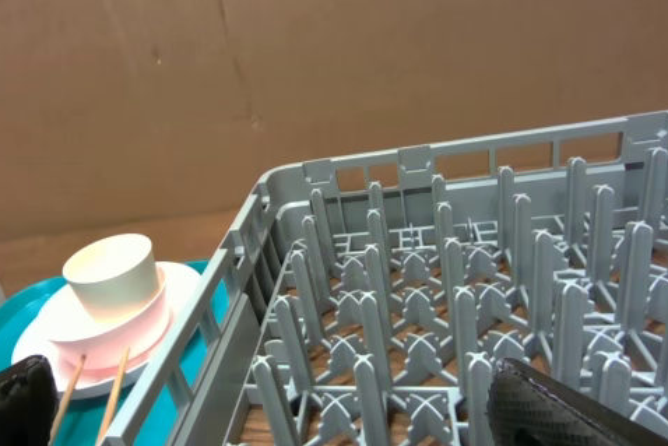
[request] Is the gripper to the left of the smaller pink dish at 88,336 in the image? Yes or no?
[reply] no
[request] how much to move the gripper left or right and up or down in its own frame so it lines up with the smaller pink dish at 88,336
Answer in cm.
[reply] 14.7 cm left, 16.7 cm down
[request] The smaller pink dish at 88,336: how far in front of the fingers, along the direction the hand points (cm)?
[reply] ~21.6 cm
